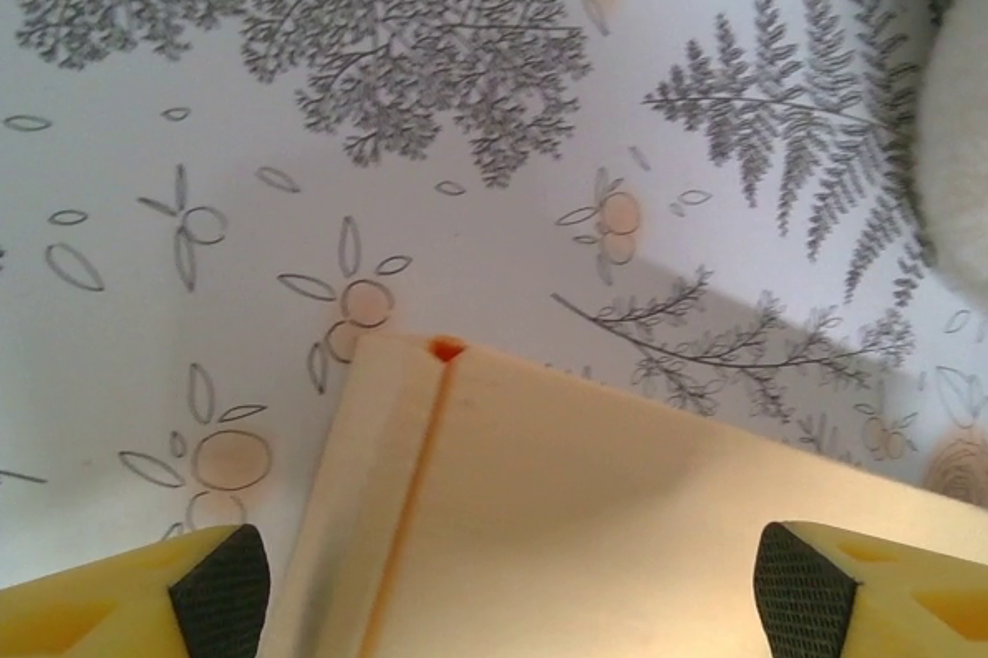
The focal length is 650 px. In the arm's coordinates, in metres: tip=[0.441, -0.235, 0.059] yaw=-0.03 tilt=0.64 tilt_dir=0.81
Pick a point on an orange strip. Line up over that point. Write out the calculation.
Orange strip: at (446, 348)
Spot straight below the gripper: (513, 553)
Offset right in the picture ≈ -0.009 m
Offset up in the picture ≈ 0.031 m
Picture right, in the arm's axes = (cos(yaw), sin(yaw)) = (cos(-0.03), sin(-0.03)) = (1.000, -0.030)
Picture up, in the arm's axes = (-sin(yaw), cos(yaw)) = (0.030, 1.000)
Move = offset right · picture right + offset up · picture up = -0.009 · (1.000, -0.030) + 0.031 · (0.030, 1.000) = (-0.008, 0.031) m
Target = tip + move = (0.441, -0.235) + (-0.008, 0.031) = (0.433, -0.204) m
Distance to move = √((-0.008)² + 0.031²) = 0.032 m
Lined up already (within 0.02 m)? 0.032 ≥ 0.02, so no
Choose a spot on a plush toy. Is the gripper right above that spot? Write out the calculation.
Plush toy: at (972, 101)
Spot straight below the gripper: (513, 553)
Offset right in the picture ≈ 0.121 m
Offset up in the picture ≈ 0.083 m
Picture right, in the arm's axes = (cos(yaw), sin(yaw)) = (cos(-0.03), sin(-0.03)) = (1.000, -0.030)
Picture up, in the arm's axes = (-sin(yaw), cos(yaw)) = (0.030, 1.000)
Move = offset right · picture right + offset up · picture up = 0.121 · (1.000, -0.030) + 0.083 · (0.030, 1.000) = (0.123, 0.079) m
Target = tip + move = (0.441, -0.235) + (0.123, 0.079) = (0.564, -0.156) m
Distance to move = √(0.123² + 0.079²) = 0.146 m
Lined up (within 0.02 m)? 0.146 ≥ 0.02, so no
